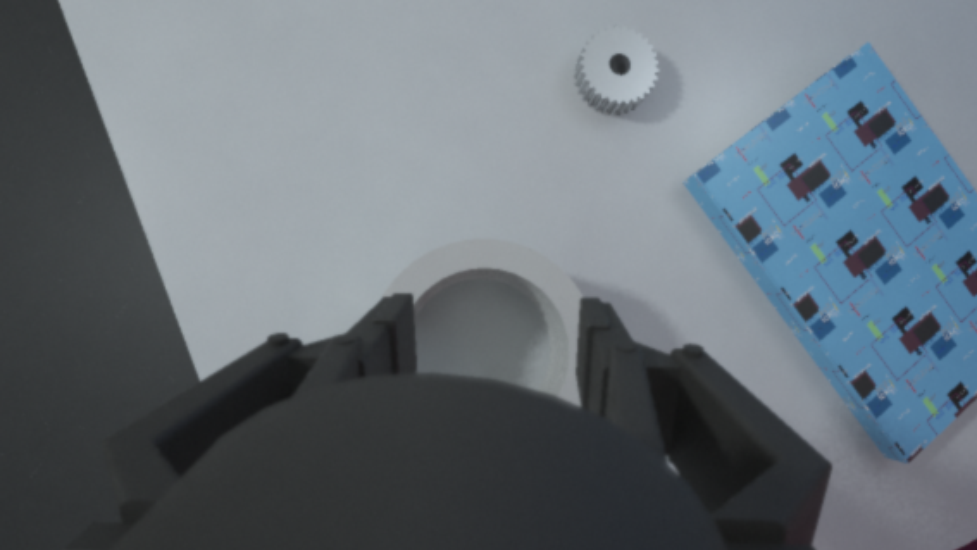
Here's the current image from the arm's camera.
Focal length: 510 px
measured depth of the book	28.7 cm
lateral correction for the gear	5.9 cm to the right
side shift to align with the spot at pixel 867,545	20.5 cm to the right
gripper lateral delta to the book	20.5 cm to the right
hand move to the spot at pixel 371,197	7.5 cm to the left, 2.3 cm up, 12.7 cm forward
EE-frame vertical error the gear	9.3 cm up
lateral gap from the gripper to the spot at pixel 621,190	6.0 cm to the right
